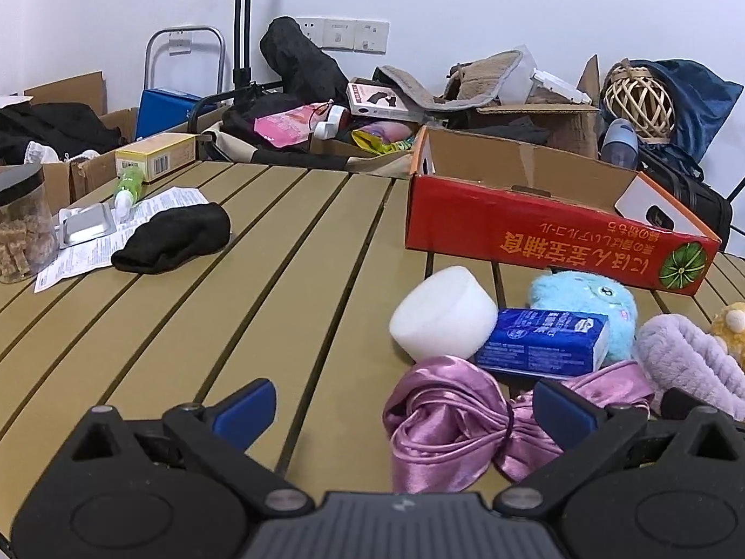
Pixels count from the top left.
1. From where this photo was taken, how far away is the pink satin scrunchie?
16.8 cm.
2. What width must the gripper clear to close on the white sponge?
5.7 cm.
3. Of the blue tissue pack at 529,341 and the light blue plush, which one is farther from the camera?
The light blue plush.
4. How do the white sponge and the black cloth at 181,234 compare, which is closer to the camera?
The white sponge.
